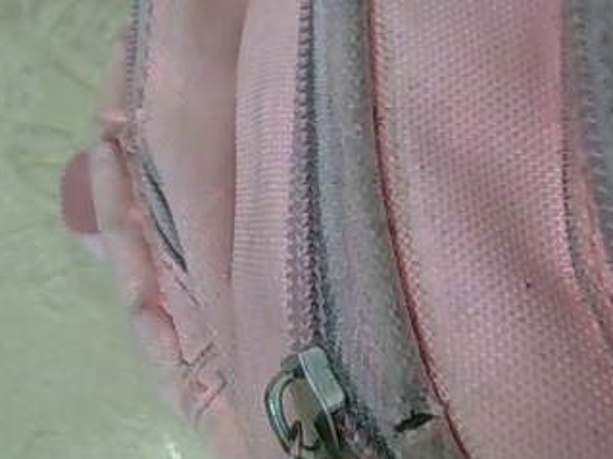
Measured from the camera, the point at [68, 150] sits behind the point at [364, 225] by 5.8 inches.
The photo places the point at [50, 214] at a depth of 9.0 inches.
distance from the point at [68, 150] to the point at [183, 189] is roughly 5.1 inches
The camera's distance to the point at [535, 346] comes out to 3.2 inches.
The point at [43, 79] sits 9.8 inches from the camera.
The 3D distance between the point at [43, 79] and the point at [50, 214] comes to 2.0 inches.
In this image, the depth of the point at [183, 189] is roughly 4.7 inches.
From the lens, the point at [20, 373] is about 8.5 inches away.
